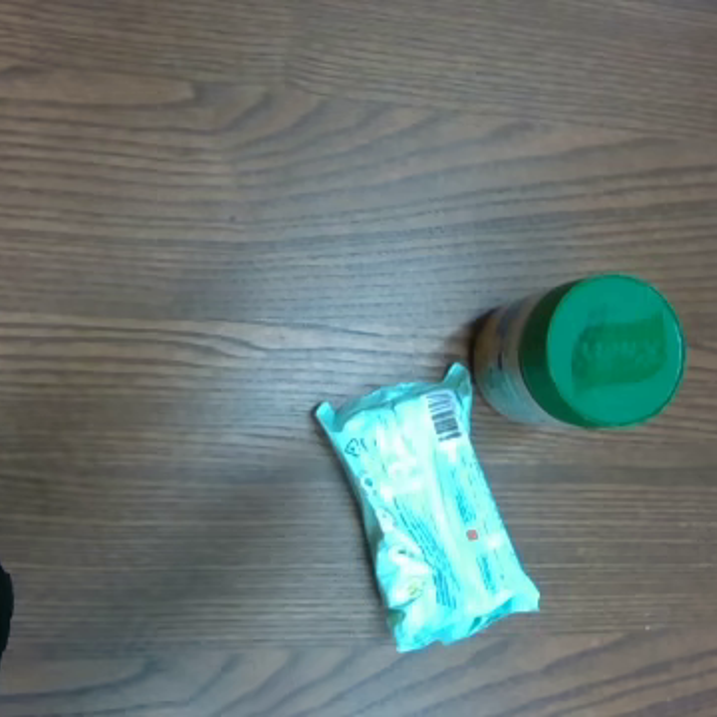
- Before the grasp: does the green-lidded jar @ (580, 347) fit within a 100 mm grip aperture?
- yes
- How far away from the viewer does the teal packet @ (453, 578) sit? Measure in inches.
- 12.2 in
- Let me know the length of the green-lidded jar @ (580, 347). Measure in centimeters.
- 9.6 cm
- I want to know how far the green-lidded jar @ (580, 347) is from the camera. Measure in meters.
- 0.267 m
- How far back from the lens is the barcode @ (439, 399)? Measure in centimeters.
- 32.0 cm
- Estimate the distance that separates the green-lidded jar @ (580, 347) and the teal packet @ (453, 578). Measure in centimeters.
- 12.6 cm
